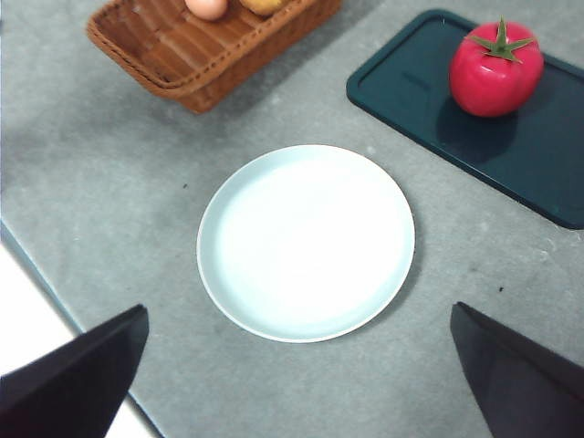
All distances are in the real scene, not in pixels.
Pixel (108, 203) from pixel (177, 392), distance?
8.1 inches
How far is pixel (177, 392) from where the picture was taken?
12.6 inches
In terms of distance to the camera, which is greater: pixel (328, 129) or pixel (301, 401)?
pixel (328, 129)
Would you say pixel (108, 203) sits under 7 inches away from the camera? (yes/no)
no
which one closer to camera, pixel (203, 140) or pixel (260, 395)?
pixel (260, 395)
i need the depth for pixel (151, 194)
16.4 inches
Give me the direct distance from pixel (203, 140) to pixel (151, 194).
3.2 inches
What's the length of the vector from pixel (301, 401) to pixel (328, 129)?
10.1 inches
